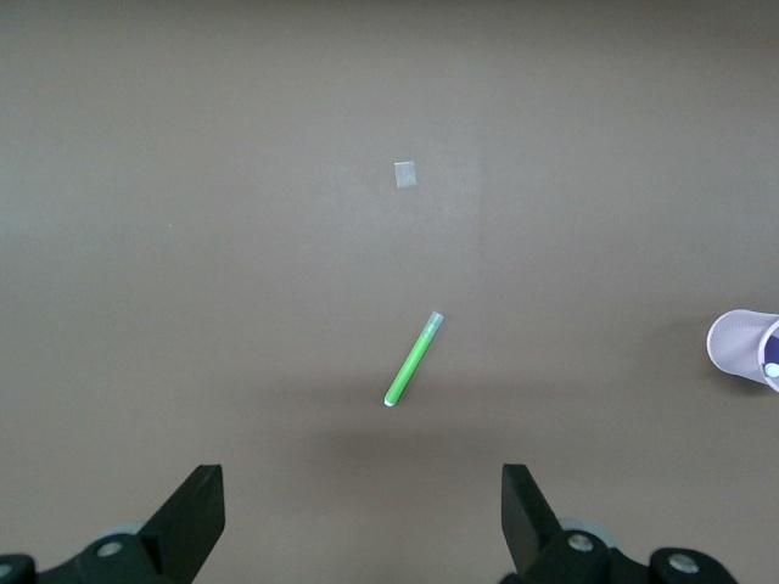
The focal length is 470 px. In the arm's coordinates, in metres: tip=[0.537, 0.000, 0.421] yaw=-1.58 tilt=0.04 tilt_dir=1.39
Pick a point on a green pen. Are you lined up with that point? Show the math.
Green pen: at (436, 319)
Spot straight below the gripper: (399, 319)
Offset right in the image ≈ 0.045 m
Offset up in the image ≈ -0.001 m
Image right, in the arm's axes = (cos(yaw), sin(yaw)) = (cos(-1.58), sin(-1.58)) = (-0.009, -1.000)
Image up, in the arm's axes = (-sin(yaw), cos(yaw)) = (1.000, -0.009)
Move = offset right * image right + offset up * image up = 0.045 * (-0.009, -1.000) + (-0.001) * (1.000, -0.009) = (-0.001, -0.045) m
Target = tip + move = (0.537, 0.000) + (-0.001, -0.045) = (0.536, -0.045) m
Distance to move = sqrt((-0.001)^2 + (-0.045)^2) = 0.045 m
Lined up (within 0.02 m)? 0.045 >= 0.02, so no
